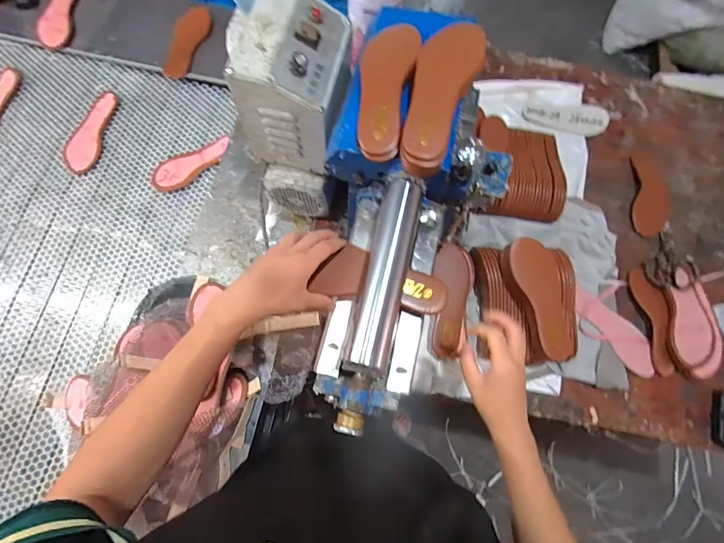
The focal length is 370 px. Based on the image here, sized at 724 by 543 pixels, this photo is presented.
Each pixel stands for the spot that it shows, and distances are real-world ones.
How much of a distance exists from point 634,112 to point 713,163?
0.232 meters

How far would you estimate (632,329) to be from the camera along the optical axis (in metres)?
0.778

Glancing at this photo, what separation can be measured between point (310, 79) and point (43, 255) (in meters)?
0.738

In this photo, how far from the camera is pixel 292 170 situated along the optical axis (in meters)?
0.699

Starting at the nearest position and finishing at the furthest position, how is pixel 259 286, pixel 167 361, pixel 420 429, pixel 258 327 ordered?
pixel 167 361
pixel 259 286
pixel 258 327
pixel 420 429

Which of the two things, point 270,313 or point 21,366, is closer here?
point 270,313

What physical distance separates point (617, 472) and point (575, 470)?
0.162 m

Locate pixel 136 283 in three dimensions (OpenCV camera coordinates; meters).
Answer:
(-0.503, 0.026, 0.817)

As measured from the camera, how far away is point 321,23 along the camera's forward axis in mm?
555

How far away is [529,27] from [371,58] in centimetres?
228.8

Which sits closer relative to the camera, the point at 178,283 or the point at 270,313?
the point at 270,313

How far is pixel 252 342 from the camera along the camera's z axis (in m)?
0.739

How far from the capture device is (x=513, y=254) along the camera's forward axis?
2.267 feet

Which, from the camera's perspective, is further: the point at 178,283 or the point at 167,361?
the point at 178,283

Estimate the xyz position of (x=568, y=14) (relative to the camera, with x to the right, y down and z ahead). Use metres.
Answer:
(1.181, -1.469, 2.098)

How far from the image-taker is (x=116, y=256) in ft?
2.729

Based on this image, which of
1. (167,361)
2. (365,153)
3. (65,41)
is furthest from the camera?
(65,41)

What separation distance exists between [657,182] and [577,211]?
0.847 feet

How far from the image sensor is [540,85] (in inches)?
37.68

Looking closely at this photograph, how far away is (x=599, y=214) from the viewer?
858mm

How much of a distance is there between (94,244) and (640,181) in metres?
1.303

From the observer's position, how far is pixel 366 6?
0.816 meters

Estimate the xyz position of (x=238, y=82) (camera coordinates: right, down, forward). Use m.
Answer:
(-0.173, -0.264, 0.512)
